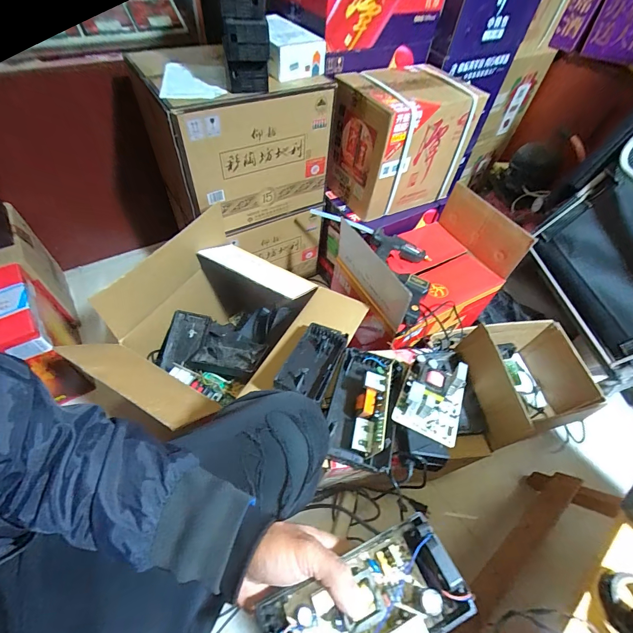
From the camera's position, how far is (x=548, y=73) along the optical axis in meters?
1.22

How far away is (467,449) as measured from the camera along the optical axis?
0.63 meters

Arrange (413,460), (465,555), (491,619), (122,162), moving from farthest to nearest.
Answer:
(122,162) → (465,555) → (491,619) → (413,460)

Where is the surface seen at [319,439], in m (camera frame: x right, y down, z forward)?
(0.003, 0.148, 0.397)

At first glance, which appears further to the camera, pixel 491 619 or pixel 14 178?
pixel 14 178

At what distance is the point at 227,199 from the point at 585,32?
134.0cm

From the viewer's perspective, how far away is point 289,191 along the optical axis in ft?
2.92

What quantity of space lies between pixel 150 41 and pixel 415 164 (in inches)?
25.96

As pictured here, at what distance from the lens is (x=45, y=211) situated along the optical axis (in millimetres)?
1105

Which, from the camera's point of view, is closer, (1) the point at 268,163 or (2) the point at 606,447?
(1) the point at 268,163

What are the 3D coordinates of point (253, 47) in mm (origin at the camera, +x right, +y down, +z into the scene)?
(-111, -477, 586)

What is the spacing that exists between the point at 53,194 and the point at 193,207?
0.68 meters

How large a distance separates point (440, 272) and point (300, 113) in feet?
1.79

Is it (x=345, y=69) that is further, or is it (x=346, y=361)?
(x=345, y=69)

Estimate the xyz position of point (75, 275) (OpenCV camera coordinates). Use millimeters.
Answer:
(-806, -139, 1105)

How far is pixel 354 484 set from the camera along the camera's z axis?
0.76 metres

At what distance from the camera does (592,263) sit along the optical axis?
3.032 ft

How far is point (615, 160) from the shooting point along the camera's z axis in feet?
2.84

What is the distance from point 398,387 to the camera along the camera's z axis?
641 mm

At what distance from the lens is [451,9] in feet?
2.66

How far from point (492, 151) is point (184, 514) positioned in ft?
5.59

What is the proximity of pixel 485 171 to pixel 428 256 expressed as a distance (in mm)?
945

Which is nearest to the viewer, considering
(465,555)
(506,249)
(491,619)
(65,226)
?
(491,619)
